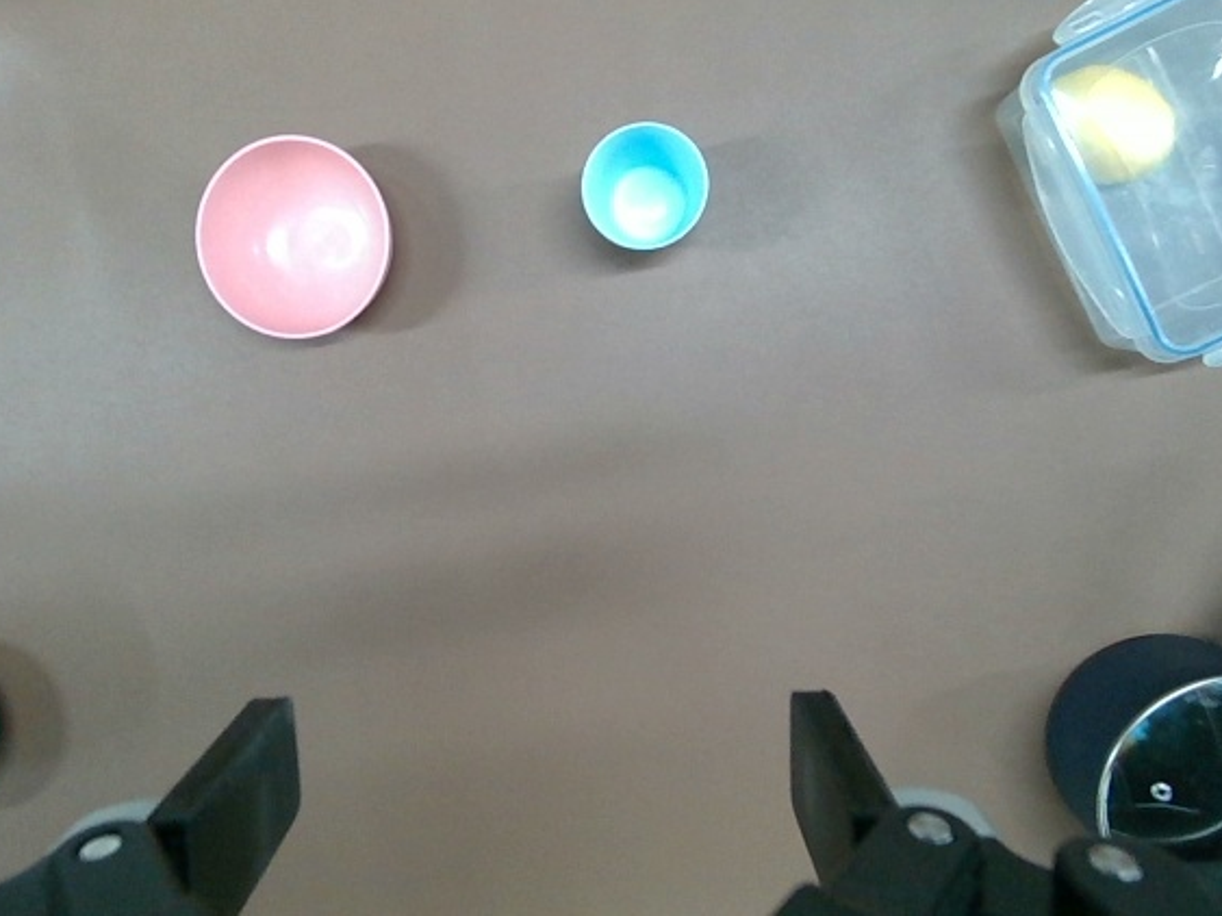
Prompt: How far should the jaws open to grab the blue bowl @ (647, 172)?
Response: Maybe 8.2 cm.

